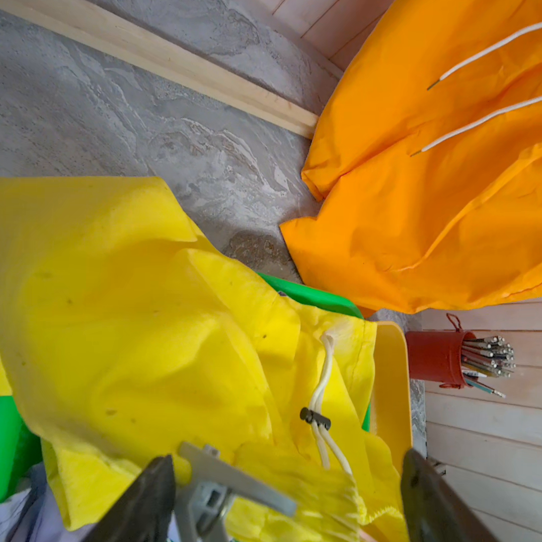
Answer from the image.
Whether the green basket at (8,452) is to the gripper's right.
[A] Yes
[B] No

B

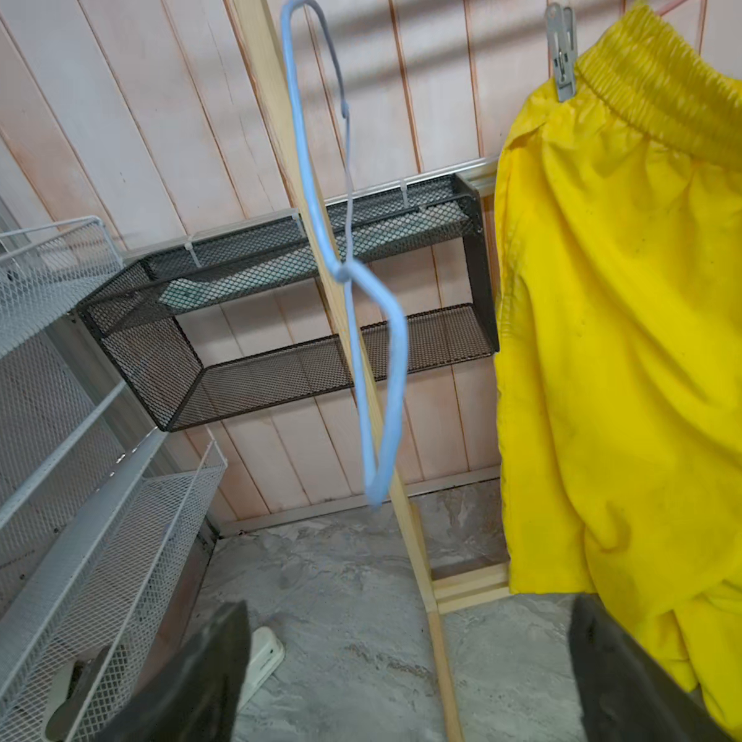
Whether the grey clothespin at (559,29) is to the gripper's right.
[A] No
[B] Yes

B

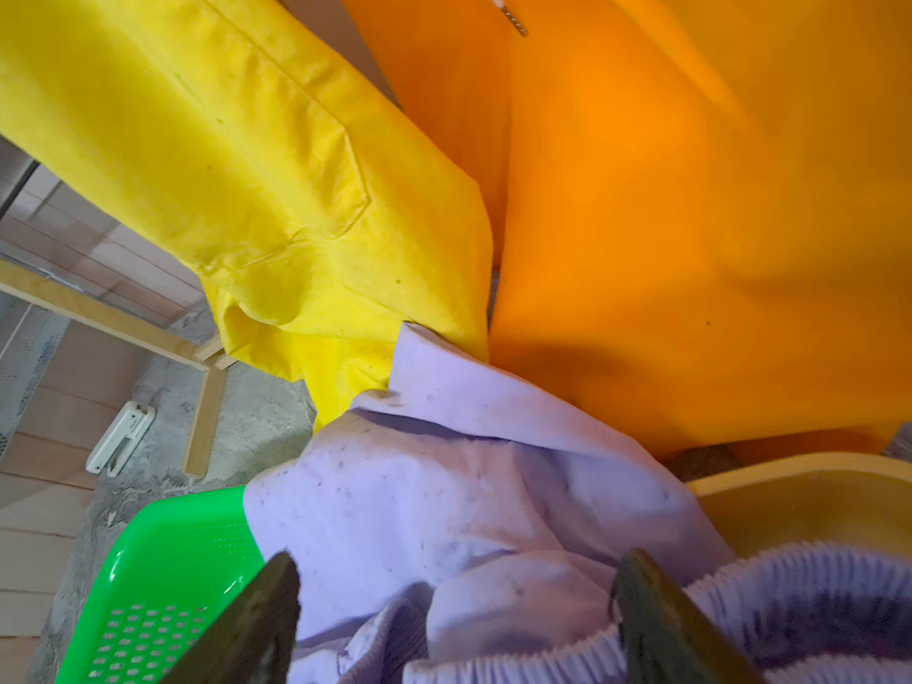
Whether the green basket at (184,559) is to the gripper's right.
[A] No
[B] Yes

A

